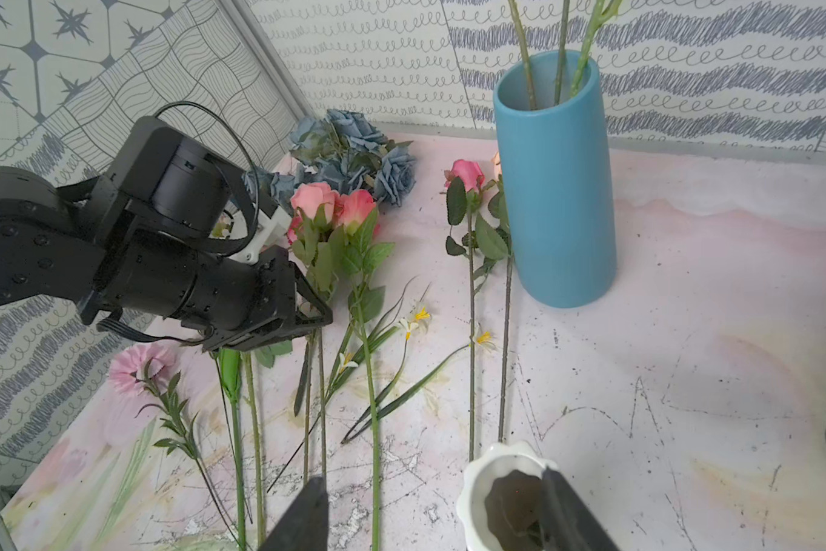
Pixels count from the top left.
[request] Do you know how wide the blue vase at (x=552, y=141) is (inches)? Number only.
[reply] 3.1
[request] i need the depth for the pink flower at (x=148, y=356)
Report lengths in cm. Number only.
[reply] 53.5
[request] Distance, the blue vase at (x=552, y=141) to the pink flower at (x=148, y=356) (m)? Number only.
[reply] 0.556
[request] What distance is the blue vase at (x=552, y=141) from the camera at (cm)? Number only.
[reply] 27.2
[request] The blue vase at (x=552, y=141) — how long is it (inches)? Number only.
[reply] 8.4
